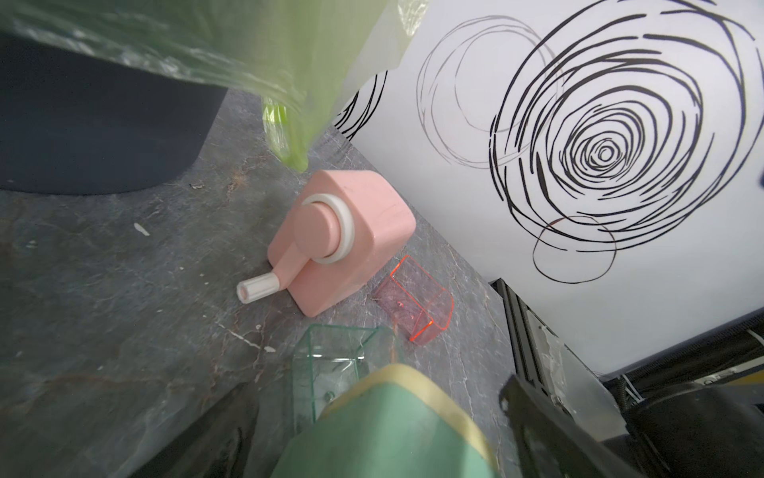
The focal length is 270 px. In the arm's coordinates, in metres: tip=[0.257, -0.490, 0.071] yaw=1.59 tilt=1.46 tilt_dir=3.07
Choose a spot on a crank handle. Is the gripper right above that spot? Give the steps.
Crank handle: pixel (317, 230)
Spot straight below the gripper: (379, 392)
Error right in the image ≈ -0.039 m
Error up in the image ≈ 0.065 m
Image right, in the arm's axes = (cos(yaw), sin(yaw)) = (cos(1.59), sin(1.59)) = (-0.019, 1.000)
Image up, in the arm's axes = (-sin(yaw), cos(yaw)) = (-1.000, -0.019)
Move = error right · image right + error up · image up = -0.039 · (-0.019, 1.000) + 0.065 · (-1.000, -0.019) = (-0.064, -0.040) m
Target = tip + move = (0.257, -0.490) + (-0.064, -0.040) = (0.193, -0.530) m
Length of the move = √((-0.064)² + (-0.040)²) = 0.075 m
Lined up (within 0.02 m)? 0.075 ≥ 0.02, so no
